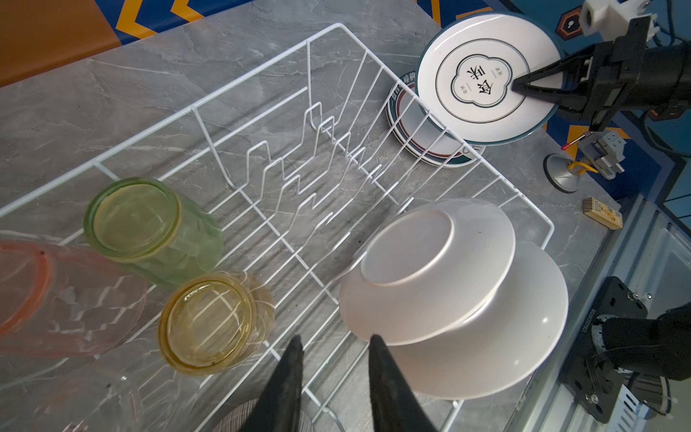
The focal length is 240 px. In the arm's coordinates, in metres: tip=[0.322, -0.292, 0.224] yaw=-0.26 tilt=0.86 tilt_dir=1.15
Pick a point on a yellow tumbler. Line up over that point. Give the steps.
Yellow tumbler: pixel (213, 321)
Spot straight below the gripper: (300, 327)
Gap right in the image ≈ -0.069 m
Gap up in the image ≈ 0.009 m
Image right, in the arm's axes = (cos(yaw), sin(yaw)) = (cos(-0.26), sin(-0.26)) = (0.966, -0.257)
Image up, in the arm's axes = (-sin(yaw), cos(yaw)) = (0.257, 0.966)
Move = gap right × image right + gap up × image up = -0.069 × (0.966, -0.257) + 0.009 × (0.257, 0.966) = (-0.064, 0.026) m
Target = tip + move = (0.322, -0.292) + (-0.064, 0.026) = (0.258, -0.266) m
Length of the move = √((-0.064)² + 0.026²) = 0.069 m
Lined up to begin with (within 0.02 m)? 0.069 ≥ 0.02, so no
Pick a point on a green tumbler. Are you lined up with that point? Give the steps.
Green tumbler: pixel (149, 232)
Spot straight below the gripper: (300, 327)
Gap right in the image ≈ -0.122 m
Gap up in the image ≈ 0.067 m
Image right, in the arm's axes = (cos(yaw), sin(yaw)) = (cos(-0.26), sin(-0.26)) = (0.966, -0.257)
Image up, in the arm's axes = (-sin(yaw), cos(yaw)) = (0.257, 0.966)
Move = gap right × image right + gap up × image up = -0.122 × (0.966, -0.257) + 0.067 × (0.257, 0.966) = (-0.101, 0.096) m
Target = tip + move = (0.322, -0.292) + (-0.101, 0.096) = (0.221, -0.196) m
Length of the move = √((-0.101)² + 0.096²) = 0.139 m
Lined up (within 0.02 m)? 0.139 ≥ 0.02, so no
